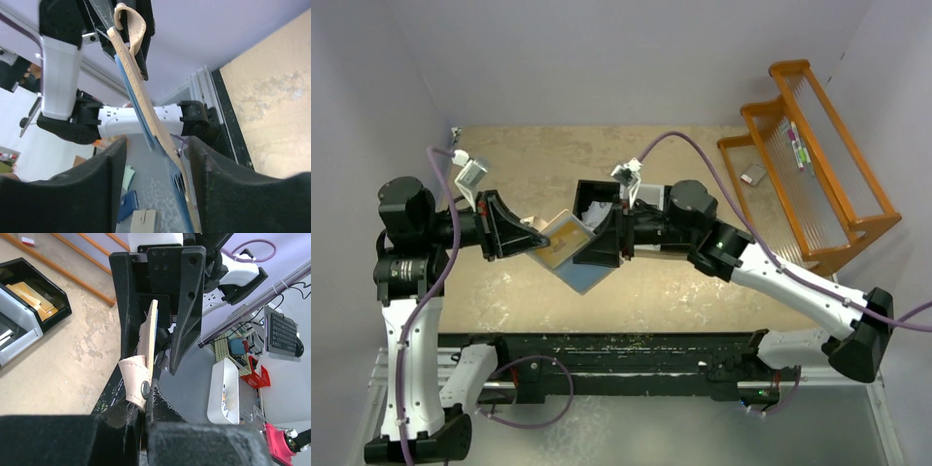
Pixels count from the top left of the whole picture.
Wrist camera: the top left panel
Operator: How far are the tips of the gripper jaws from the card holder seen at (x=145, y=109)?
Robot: It measures 4.6 centimetres.
